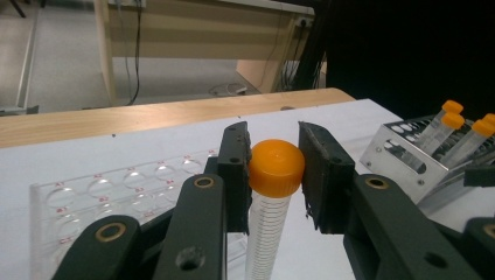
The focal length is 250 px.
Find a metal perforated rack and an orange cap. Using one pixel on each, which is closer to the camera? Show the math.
Metal perforated rack: pixel (422, 183), depth ≈ 33.8 cm
Orange cap: pixel (277, 160), depth ≈ 9.6 cm
Comparison: 9.6 < 33.8
Closer: orange cap
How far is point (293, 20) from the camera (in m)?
1.704
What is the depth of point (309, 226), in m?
0.287
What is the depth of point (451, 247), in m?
0.049
